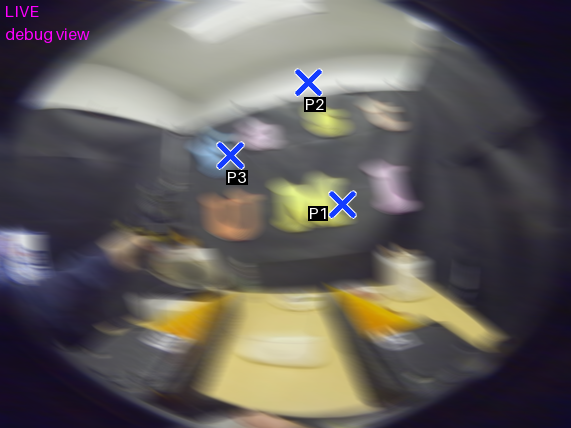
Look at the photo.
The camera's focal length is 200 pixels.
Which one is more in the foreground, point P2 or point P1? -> point P1
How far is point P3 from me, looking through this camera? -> around 122.2 cm
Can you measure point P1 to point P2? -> around 139.9 cm
